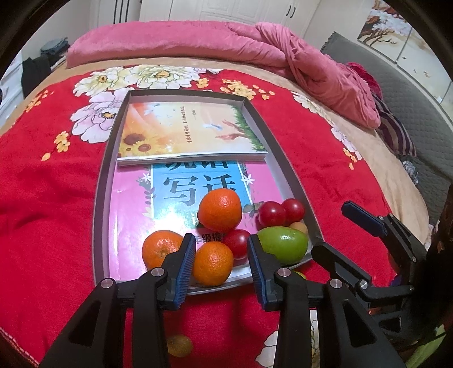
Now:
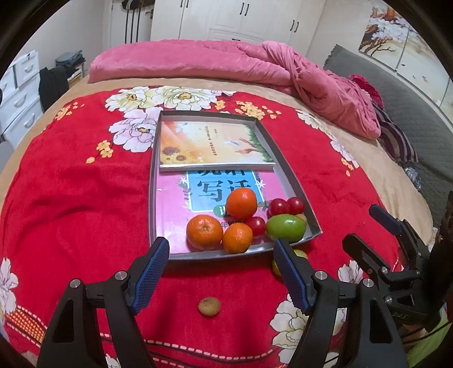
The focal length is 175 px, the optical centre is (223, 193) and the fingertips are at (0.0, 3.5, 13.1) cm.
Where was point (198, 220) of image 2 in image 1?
[156, 240]
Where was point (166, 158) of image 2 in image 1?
[126, 149]
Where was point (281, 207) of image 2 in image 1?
[274, 214]
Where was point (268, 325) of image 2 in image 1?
[253, 361]
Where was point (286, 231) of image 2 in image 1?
[283, 252]
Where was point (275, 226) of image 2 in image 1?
[268, 244]
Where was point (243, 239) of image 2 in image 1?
[218, 270]
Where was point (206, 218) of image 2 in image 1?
[168, 237]
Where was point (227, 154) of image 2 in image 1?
[205, 141]
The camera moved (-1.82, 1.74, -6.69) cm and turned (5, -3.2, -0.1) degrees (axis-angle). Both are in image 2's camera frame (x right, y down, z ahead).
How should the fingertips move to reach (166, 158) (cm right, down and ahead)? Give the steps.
Same point in image 1: (126, 149)
Lens distortion: too large to triangulate
Estimated depth: about 26.3 cm
Right of the camera: about -9.0 cm
Down from the camera: about -5.5 cm
Offset = (right, down, depth) - fingertips = (-9.0, -5.5, 26.3) - (0.0, 3.5, 13.1) = (-9.0, -9.0, 13.2) cm
Would the fingertips close on that exact spot? no
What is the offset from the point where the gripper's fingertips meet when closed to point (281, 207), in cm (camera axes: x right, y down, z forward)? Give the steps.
Same point in image 1: (274, 214)
Lens distortion: small
With the camera's turn undone = (274, 214) rotated by (-5, 3.2, 0.1) degrees = (286, 230)
Disparity in y = 230 - 207 = 23 px
Pixels from centre = 230 - 193 = 37 px
Depth = (focal length * move down - pixels from centre * move ahead) / disparity = (175 * 1.74 - 37 * (-6.69)) / 23 = (304.5 - (-247.53)) / 23 = 552.03 / 23 = 24.0 cm
Right of the camera: about 8.2 cm
Down from the camera: about 2.0 cm
Offset = (right, down, depth) - fingertips = (8.2, 2.0, 24.0) - (0.0, 3.5, 13.1) = (8.2, -1.5, 10.9) cm
Would the fingertips close on that exact spot? no
